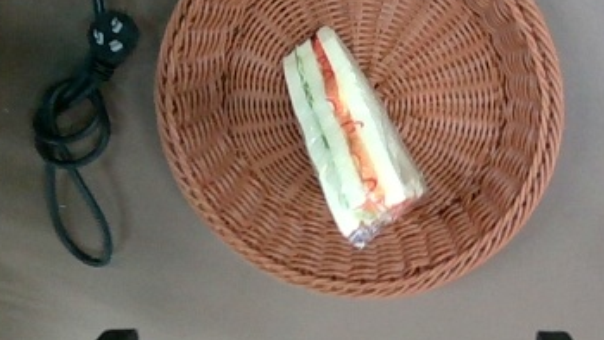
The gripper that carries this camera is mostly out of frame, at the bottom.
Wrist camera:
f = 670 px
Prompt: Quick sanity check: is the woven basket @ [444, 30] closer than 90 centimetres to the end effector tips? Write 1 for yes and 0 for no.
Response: 1

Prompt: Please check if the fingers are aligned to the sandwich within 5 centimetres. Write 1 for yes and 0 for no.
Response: 1

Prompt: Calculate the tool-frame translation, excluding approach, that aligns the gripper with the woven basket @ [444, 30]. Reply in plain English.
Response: Move the gripper 5.2 centimetres to the right and 6.6 centimetres up.

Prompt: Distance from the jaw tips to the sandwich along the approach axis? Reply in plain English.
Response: It's 26.0 centimetres.

